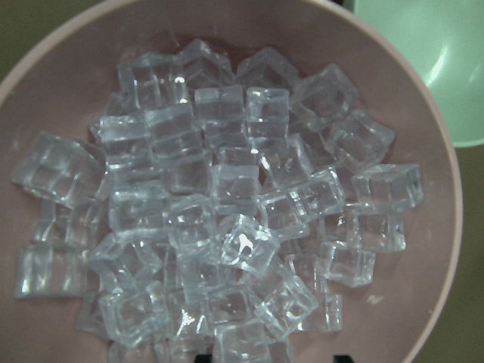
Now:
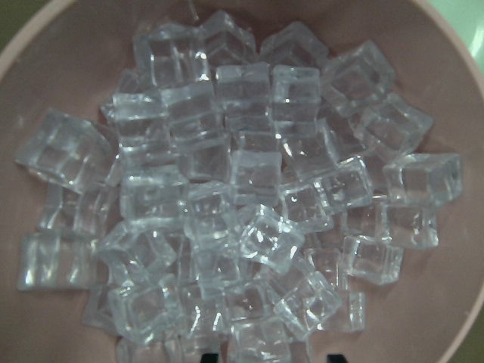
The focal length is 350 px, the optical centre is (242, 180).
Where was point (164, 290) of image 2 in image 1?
[151, 296]
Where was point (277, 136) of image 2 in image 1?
[254, 151]
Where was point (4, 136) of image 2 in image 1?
[1, 159]
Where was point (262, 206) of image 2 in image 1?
[241, 216]
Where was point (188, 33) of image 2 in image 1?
[168, 60]
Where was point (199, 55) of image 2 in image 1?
[178, 80]
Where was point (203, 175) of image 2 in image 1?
[187, 187]
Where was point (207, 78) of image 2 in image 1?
[186, 100]
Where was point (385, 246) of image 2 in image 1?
[356, 250]
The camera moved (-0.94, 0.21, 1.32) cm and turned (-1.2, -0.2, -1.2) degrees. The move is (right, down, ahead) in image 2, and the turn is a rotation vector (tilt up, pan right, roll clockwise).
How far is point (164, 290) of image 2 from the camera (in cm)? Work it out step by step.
Same point in image 1: (151, 296)
Lens distortion: small
With the camera's turn undone = (151, 296) rotated by (1.2, 0.2, 1.2) degrees = (151, 286)
Shift in x = 151 - 164 = -13 px
Pixels from centre = 151 - 242 = -91 px
Depth = (focal length · move right - pixels from centre · move ahead) / shift = (350 · (-0.94) - (-91) · 1.32) / (-13) = (-329 - (-120.12)) / (-13) = -208.88 / (-13) = 16.1 cm
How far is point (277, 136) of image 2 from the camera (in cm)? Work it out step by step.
Same point in image 1: (254, 151)
Lens distortion: small
With the camera's turn undone = (254, 151) rotated by (1.2, 0.2, 1.2) degrees = (256, 144)
Shift in x = 256 - 277 = -21 px
Pixels from centre = 256 - 242 = 14 px
Depth = (focal length · move right - pixels from centre · move ahead) / shift = (350 · (-0.94) - 14 · 1.32) / (-21) = (-329 - 18.48) / (-21) = -347.48 / (-21) = 16.5 cm
